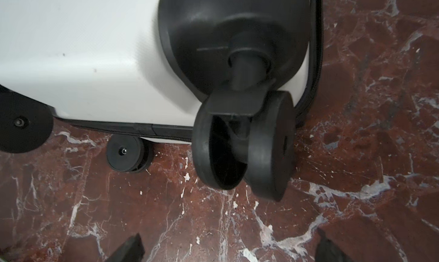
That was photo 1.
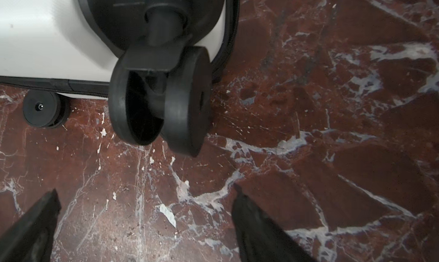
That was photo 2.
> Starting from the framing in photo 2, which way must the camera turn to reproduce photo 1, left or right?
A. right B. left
B
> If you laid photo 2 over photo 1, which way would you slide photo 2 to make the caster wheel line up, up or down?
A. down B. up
A
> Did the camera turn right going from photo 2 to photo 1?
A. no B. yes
A
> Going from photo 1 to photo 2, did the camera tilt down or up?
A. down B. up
A
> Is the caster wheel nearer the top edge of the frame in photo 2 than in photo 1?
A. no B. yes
B
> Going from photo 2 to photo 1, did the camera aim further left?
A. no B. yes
B
